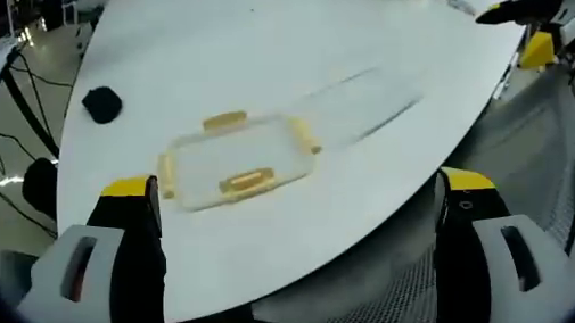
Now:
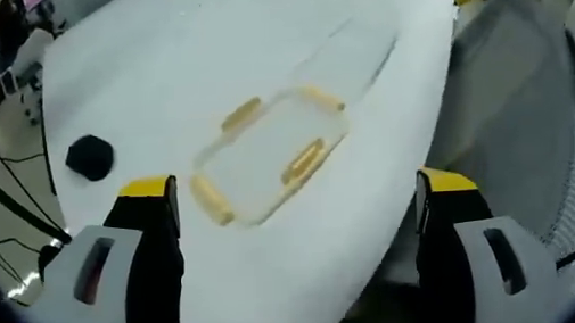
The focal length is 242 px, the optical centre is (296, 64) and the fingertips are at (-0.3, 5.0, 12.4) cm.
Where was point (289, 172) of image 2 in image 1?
[227, 184]
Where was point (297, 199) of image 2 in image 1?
[231, 209]
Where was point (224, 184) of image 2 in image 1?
[181, 170]
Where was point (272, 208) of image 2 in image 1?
[206, 206]
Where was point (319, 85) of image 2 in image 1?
[308, 122]
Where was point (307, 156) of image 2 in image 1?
[250, 178]
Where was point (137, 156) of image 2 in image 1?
[136, 118]
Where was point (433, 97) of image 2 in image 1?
[417, 177]
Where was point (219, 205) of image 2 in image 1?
[168, 182]
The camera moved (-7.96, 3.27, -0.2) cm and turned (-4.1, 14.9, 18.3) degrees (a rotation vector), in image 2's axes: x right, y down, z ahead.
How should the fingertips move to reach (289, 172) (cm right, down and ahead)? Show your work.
Same point in image 1: (227, 184)
Lens distortion: noticeable, but triangulation still works here
Corrected for the turn = (227, 184) rotated by (4.1, -14.9, -18.3) degrees = (200, 200)
Shift in x = 200 - 289 = -89 px
Pixels from centre = 200 - 296 = -96 px
Depth = (focal length × move right - pixels from centre × move ahead) / shift = (242 × (-7.96) - (-96) × (-0.2)) / (-89) = (-1926.32 - 19.2) / (-89) = -1945.52 / (-89) = 21.9 cm
Right of the camera ≈ -0.7 cm
Down from the camera ≈ 10.5 cm
Offset = (right, down, depth) - fingertips = (-0.7, 10.5, 21.9) - (-0.3, 5.0, 12.4) = (-0.4, 5.5, 9.5) cm
Would closing now pinch that exact spot? no
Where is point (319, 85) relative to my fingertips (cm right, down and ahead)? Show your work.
Same point in image 1: (308, 122)
Lens distortion: small
Corrected for the turn = (308, 122) rotated by (4.1, -14.9, -18.3) degrees = (261, 108)
Shift in x = 261 - 319 = -58 px
Pixels from centre = 261 - 296 = -35 px
Depth = (focal length × move right - pixels from centre × move ahead) / shift = (242 × (-7.96) - (-35) × (-0.2)) / (-58) = (-1926.32 - 7) / (-58) = -1933.32 / (-58) = 33.3 cm
Right of the camera = (x - centre x) × depth / focal length = (319 - 296) × 33.3 / 242 = 3.2 cm
Down from the camera = (y - centre y) × depth / focal length = (85 - 64) × 33.3 / 242 = 2.9 cm
Offset = (right, down, depth) - fingertips = (3.2, 2.9, 33.3) - (-0.3, 5.0, 12.4) = (3.5, -2.1, 20.9) cm
Would closing now pinch that exact spot? no
